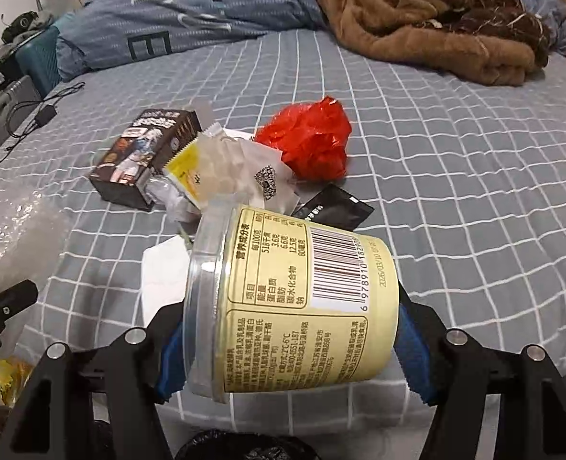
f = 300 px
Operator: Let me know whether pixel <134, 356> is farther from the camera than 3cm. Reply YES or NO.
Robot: YES.
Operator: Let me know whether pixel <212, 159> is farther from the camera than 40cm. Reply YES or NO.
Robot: NO.
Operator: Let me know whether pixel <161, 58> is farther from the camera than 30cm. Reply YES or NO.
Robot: YES.
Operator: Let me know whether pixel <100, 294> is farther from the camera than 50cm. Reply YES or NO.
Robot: NO.
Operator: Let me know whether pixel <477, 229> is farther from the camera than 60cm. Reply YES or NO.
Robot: NO.
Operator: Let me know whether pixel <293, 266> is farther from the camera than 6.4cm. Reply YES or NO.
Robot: YES.
